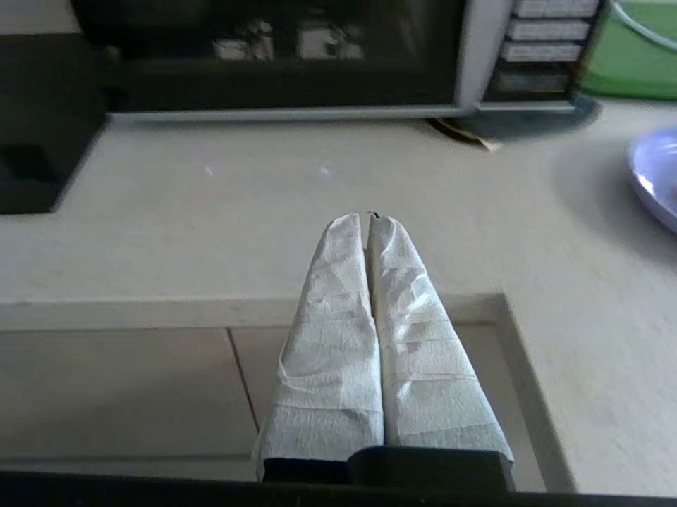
(1) How far apart are the microwave @ column 288, row 55 and the surface at column 553, row 222 in real space, point to point? Measure in millimetres. Tell me briefly.
Solution: About 295 millimetres.
(2) how far is the surface at column 436, row 239 from the surface at column 50, row 45 in real life
Measure in millimetres. Tell me briefly.
Solution: About 592 millimetres.
(3) What depth does the camera see the surface at column 150, row 39 at? Measure in millimetres. Tell me briefly.
Solution: Around 431 millimetres.
(4) Work out how far the microwave @ column 288, row 55 is from the camera's viewpoint. Measure in millimetres. Tell me briefly.
Solution: About 448 millimetres.
